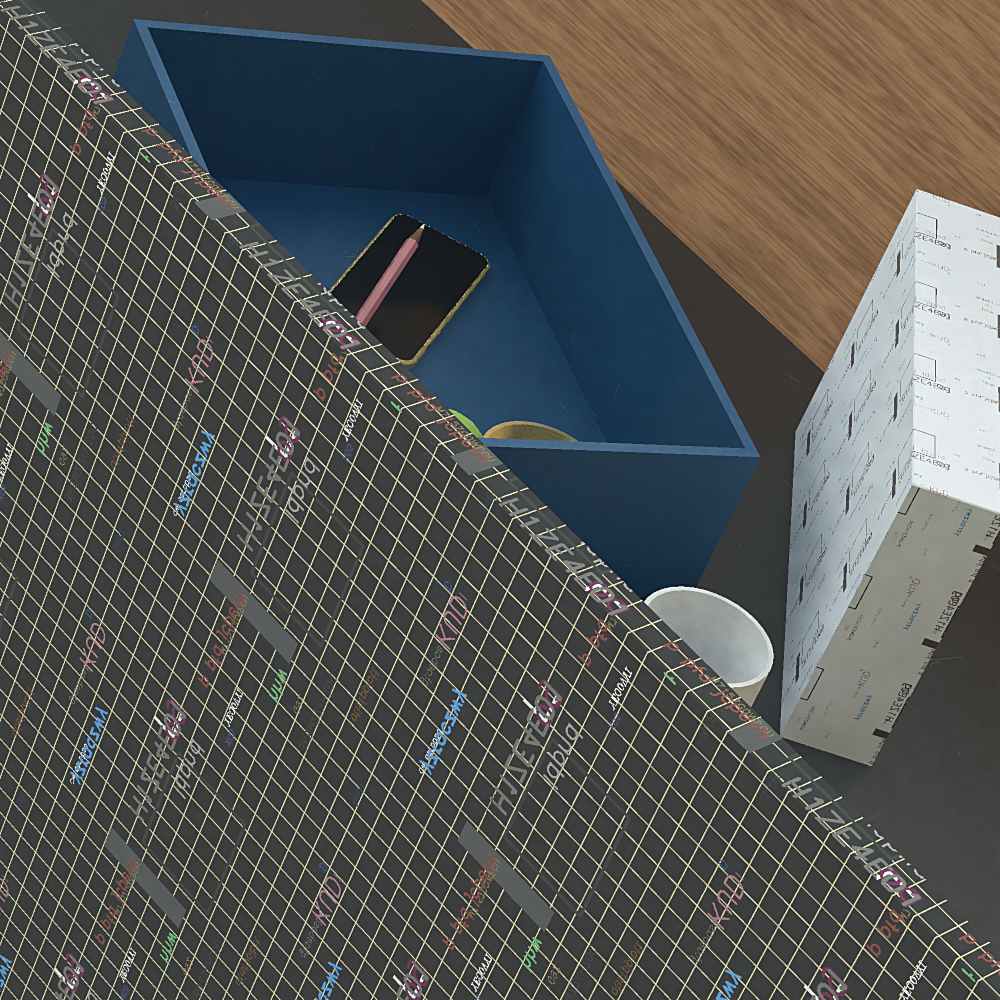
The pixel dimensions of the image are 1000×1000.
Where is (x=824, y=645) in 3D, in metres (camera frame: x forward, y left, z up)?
(2.506, -0.194, -0.087)

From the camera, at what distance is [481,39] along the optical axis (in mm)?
3392

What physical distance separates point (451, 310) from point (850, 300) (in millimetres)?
532

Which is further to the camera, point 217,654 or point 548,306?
point 548,306

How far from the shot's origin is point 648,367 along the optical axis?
2.660 m

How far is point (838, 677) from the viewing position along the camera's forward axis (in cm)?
251.2

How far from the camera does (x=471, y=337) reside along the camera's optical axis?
2744mm

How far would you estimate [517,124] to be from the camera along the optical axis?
9.298ft

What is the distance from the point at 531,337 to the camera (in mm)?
2766

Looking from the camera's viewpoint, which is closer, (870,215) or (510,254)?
(510,254)

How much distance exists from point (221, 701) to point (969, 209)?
96.8 cm

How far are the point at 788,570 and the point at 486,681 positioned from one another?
97.6 centimetres

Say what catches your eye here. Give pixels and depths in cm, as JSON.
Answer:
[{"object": "phone", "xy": [414, 289], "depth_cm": 274.8}]

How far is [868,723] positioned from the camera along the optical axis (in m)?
2.532

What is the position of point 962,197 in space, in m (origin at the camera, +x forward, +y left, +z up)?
(3.083, -0.340, 0.223)

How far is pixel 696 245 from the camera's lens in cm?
328.2

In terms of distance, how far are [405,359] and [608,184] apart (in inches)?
6.95

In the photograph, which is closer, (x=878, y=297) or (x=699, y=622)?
(x=699, y=622)
